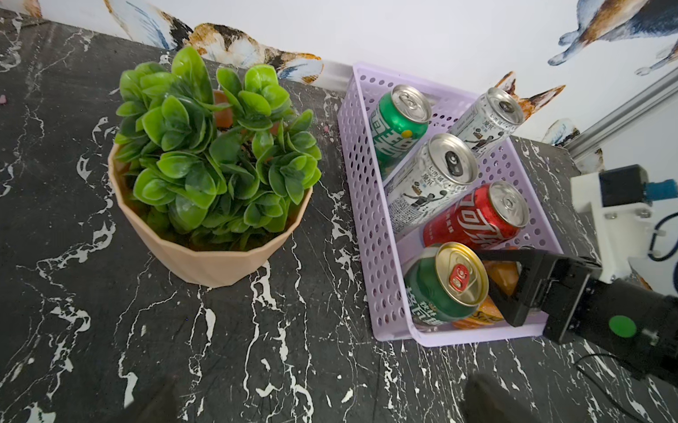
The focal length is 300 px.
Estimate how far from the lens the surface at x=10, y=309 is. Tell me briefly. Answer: Measured from the camera, the surface at x=10, y=309 is 220 millimetres away.
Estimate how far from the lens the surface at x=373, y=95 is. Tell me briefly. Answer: Measured from the camera, the surface at x=373, y=95 is 443 millimetres away.
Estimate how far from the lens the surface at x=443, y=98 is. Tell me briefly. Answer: Measured from the camera, the surface at x=443, y=98 is 472 millimetres away.
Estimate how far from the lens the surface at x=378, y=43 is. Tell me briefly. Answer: Measured from the camera, the surface at x=378, y=43 is 464 millimetres away.
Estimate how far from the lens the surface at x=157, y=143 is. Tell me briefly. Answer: Measured from the camera, the surface at x=157, y=143 is 171 millimetres away.
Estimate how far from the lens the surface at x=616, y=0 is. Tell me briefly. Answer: Measured from the camera, the surface at x=616, y=0 is 465 millimetres away.
